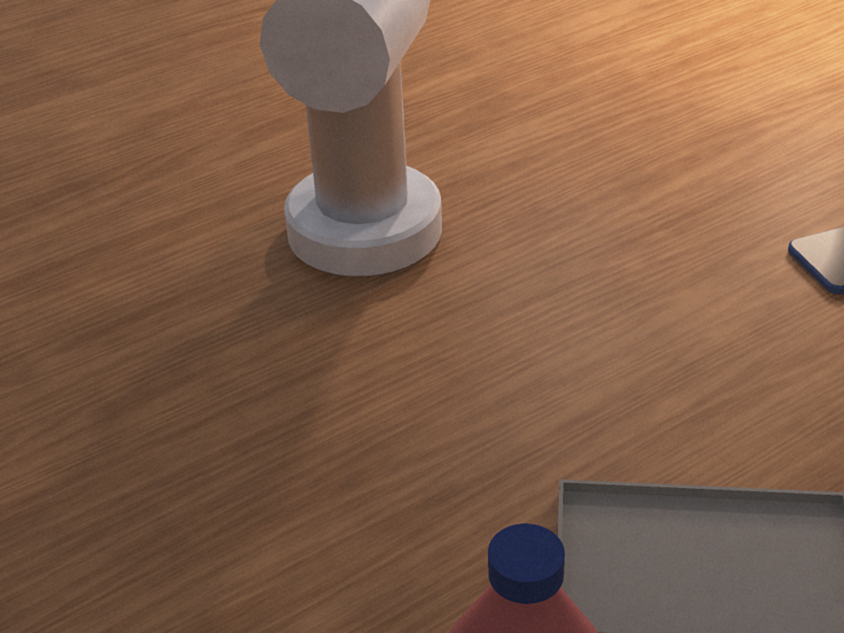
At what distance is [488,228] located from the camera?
1069 mm

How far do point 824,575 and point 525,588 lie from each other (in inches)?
13.35

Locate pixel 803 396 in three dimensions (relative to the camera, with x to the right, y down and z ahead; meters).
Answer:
(0.264, 0.056, 0.893)

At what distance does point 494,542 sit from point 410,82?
829 mm

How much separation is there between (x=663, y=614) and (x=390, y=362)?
0.29 metres

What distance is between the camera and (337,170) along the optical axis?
99.2cm

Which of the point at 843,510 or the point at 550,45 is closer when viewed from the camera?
the point at 843,510

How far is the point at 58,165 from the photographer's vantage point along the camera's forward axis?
117.5cm

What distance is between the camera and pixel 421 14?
965 millimetres

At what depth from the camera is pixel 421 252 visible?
40.52 inches

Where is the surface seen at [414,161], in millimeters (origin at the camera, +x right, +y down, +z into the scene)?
(-6, -138, 1156)

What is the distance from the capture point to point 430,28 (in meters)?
1.37

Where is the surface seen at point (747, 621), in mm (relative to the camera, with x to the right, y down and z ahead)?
(187, 175, 741)

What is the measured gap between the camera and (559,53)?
1.31 meters

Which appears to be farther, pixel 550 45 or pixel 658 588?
pixel 550 45

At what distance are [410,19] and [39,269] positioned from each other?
36.7cm

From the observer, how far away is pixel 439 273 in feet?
3.35

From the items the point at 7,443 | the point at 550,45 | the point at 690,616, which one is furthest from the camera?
the point at 550,45

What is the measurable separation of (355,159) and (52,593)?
0.39 m

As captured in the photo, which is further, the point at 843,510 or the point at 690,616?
the point at 843,510

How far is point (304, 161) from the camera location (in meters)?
1.16

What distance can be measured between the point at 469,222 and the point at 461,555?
1.187 ft

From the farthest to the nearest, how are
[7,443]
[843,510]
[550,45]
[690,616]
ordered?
1. [550,45]
2. [7,443]
3. [843,510]
4. [690,616]
